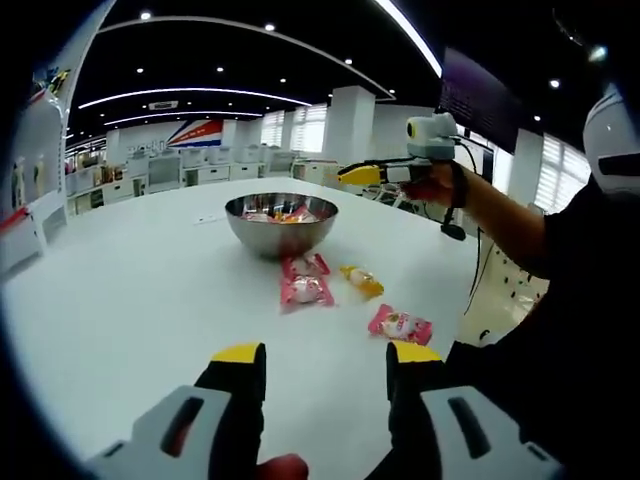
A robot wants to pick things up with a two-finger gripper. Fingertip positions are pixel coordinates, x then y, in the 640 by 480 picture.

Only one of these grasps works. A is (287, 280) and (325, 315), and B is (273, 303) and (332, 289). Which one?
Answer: B

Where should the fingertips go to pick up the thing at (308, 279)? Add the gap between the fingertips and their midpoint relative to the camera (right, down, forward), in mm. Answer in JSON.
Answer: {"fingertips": [[273, 295], [334, 291]], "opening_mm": 86, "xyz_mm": [-30, 68, 281]}

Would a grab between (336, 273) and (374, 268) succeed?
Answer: No

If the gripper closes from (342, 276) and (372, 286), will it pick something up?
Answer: No

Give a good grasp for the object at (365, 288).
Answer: [[344, 287], [386, 282]]

